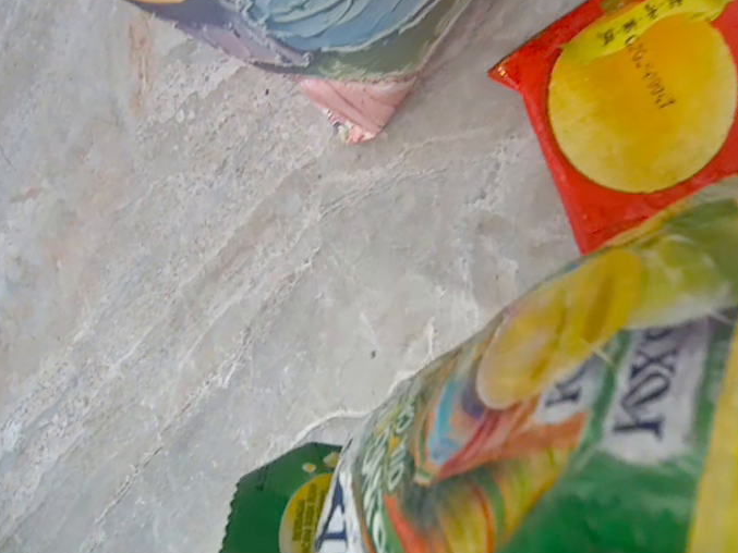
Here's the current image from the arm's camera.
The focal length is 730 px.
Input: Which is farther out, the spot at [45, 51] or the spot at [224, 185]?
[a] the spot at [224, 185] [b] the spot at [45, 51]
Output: [b] the spot at [45, 51]
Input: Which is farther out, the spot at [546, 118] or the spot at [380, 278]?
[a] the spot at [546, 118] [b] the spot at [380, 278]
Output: [b] the spot at [380, 278]
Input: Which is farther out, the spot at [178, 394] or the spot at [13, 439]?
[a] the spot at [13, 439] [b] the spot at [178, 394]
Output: [a] the spot at [13, 439]
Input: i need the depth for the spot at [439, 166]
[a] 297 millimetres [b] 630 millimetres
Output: [a] 297 millimetres
